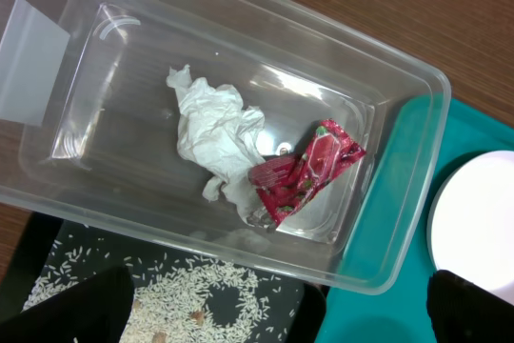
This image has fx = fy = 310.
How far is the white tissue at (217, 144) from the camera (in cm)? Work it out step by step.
Actual span ~ 7.1 cm
Edges: (178, 151), (256, 138)
Span in pixels = sqrt((256 - 178)**2 + (151 - 138)**2) = 79 px
Depth = focal length * actual span / span in pixels = 310 * 7.1 / 79 = 27.9 cm
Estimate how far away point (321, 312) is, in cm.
32.7
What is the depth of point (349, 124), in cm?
34.1
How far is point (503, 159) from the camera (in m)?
0.366
